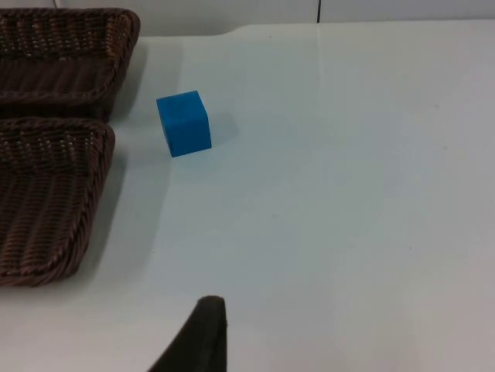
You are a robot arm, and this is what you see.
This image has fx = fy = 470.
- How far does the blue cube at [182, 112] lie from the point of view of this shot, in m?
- 0.522 meters
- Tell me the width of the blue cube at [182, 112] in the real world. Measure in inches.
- 2.0 inches
